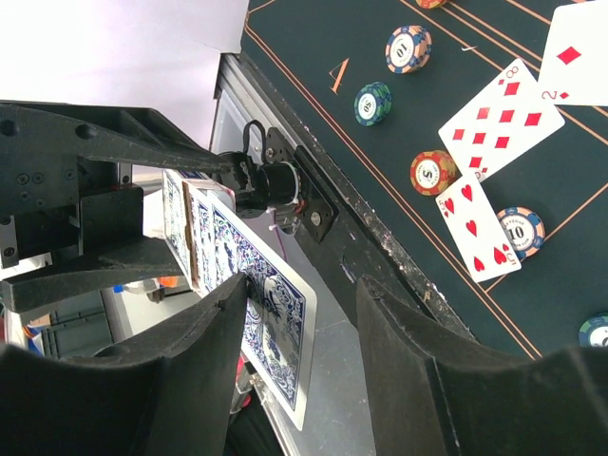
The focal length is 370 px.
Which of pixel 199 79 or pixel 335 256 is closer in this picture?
pixel 335 256

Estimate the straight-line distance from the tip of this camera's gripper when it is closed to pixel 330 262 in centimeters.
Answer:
38.8

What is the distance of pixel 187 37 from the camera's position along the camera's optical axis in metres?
0.629

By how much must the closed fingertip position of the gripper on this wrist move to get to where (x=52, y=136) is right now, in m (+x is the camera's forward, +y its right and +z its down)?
(0.043, -0.130, -0.070)

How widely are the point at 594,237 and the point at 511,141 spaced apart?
0.093 metres

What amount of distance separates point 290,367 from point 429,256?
28.0 centimetres

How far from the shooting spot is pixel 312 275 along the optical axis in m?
0.582

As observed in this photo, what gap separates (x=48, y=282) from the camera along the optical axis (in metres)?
0.215

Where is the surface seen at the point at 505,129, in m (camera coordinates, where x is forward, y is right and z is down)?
(0.297, 0.162, -0.082)

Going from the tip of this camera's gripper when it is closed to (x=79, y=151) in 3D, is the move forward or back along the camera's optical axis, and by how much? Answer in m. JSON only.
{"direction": "forward", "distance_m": 0.052}

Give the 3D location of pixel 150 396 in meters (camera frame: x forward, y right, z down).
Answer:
(0.057, -0.024, 0.025)

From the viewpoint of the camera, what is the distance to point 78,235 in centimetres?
23.4

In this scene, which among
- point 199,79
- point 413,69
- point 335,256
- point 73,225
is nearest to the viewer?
point 73,225

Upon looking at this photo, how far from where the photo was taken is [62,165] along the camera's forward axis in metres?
0.211

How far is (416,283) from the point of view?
16.41 inches

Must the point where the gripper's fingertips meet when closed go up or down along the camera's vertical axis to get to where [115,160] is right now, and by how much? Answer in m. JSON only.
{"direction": "up", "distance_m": 0.060}

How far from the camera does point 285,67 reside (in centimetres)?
53.8

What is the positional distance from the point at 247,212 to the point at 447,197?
10.17 inches

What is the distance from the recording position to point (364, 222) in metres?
0.467

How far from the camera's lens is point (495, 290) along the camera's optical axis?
330 mm

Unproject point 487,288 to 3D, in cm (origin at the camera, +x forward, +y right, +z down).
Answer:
(33.5, 16.6, 5.1)

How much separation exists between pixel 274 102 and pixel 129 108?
0.373m

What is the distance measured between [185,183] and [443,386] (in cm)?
17.3

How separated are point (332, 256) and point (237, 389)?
552mm

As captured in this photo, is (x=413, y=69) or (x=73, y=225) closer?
(x=73, y=225)

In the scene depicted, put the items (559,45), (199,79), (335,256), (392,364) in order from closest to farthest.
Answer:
1. (392,364)
2. (559,45)
3. (335,256)
4. (199,79)

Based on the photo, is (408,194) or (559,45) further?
(408,194)
